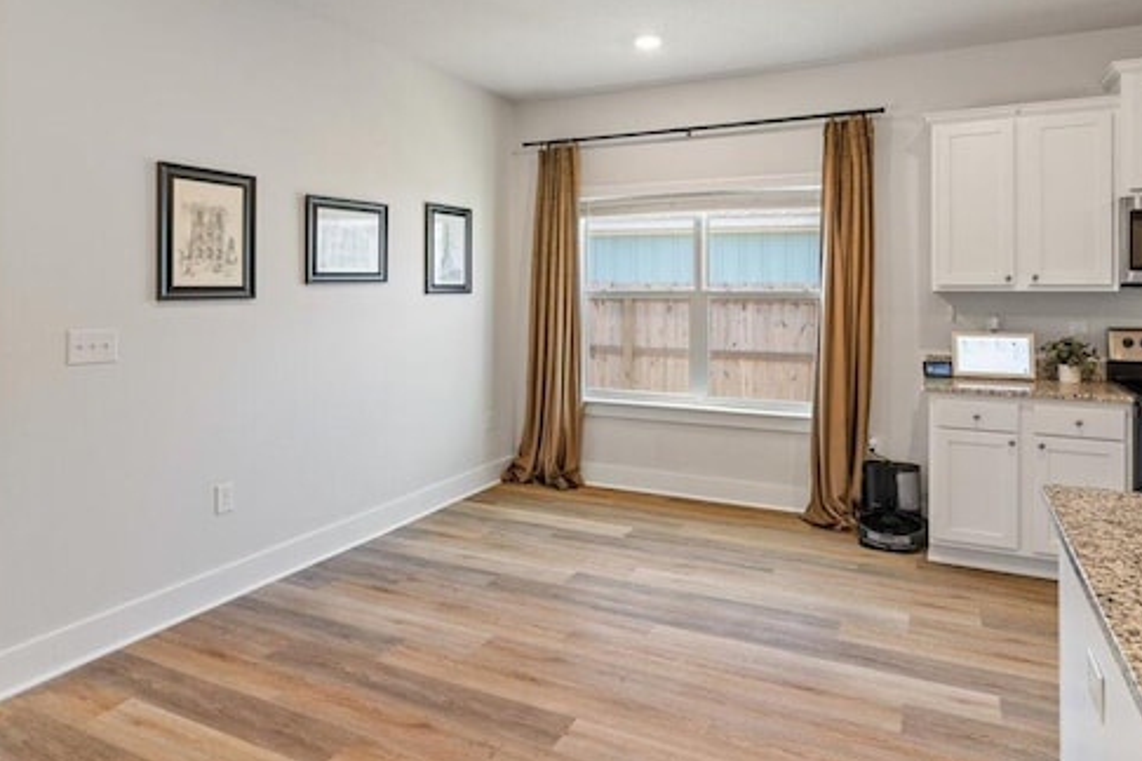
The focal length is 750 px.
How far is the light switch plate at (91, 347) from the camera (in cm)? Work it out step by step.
Edges: (65, 347), (118, 347)
Actual span ≈ 19.7 cm
Span in the image = 118 - 65 = 53 px
Distance from the camera = focal length × actual span / span in the image = 750 × 19.7 / 53 = 278.8 cm
